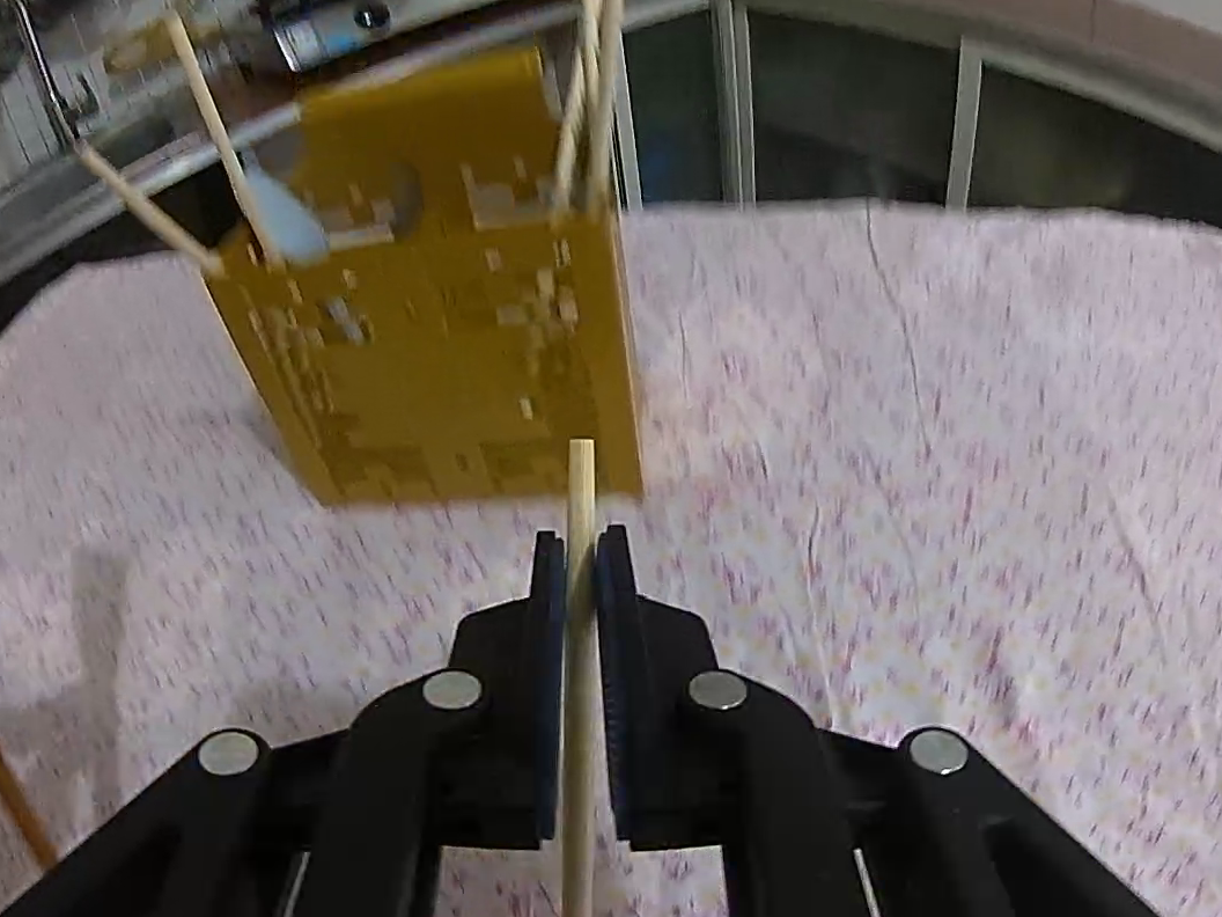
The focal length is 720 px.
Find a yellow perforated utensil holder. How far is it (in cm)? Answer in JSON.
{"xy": [432, 362], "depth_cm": 26.0}
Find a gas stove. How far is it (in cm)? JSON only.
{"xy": [303, 38], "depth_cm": 88.0}
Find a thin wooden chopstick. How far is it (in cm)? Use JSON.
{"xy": [258, 221], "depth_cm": 26.9}
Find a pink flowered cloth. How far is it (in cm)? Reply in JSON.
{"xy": [1043, 488], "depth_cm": 25.6}
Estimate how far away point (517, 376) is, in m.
0.262
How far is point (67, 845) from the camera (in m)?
0.189
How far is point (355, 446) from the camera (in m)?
0.292
